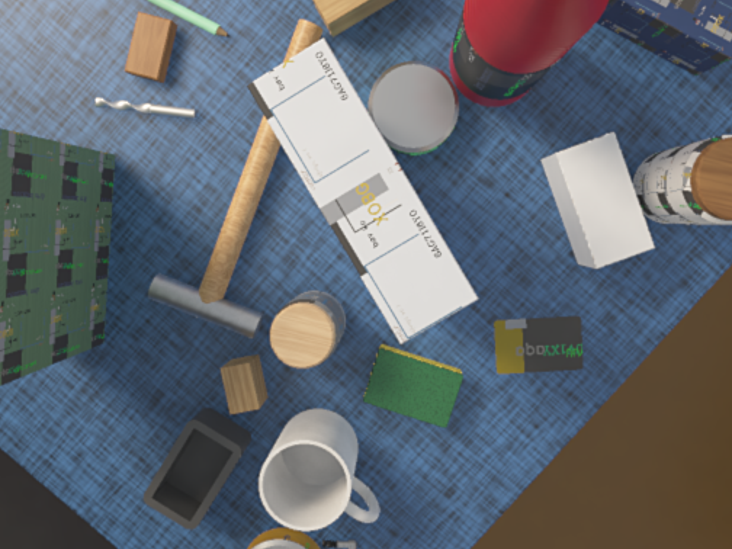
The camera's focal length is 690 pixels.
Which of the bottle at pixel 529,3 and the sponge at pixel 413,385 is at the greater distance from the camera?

That would be the sponge.

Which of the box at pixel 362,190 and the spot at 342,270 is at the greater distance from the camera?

That would be the spot at 342,270.

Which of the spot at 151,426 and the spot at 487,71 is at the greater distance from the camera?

That would be the spot at 151,426.

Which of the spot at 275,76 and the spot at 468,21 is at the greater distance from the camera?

That would be the spot at 468,21.

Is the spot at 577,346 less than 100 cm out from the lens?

Yes.

